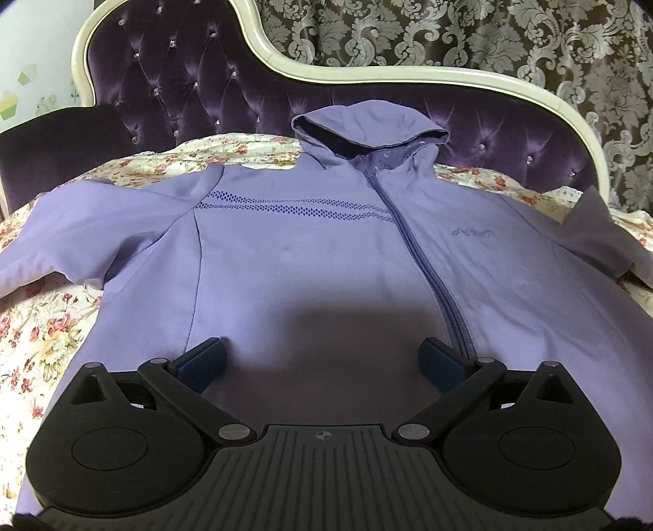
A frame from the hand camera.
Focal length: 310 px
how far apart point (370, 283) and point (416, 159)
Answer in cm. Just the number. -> 24.9
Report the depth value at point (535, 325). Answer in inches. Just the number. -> 5.7
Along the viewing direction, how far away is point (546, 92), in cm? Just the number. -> 36.4
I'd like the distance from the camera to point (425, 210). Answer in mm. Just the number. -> 279
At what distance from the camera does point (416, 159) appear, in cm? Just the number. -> 34.5
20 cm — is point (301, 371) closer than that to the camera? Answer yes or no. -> yes
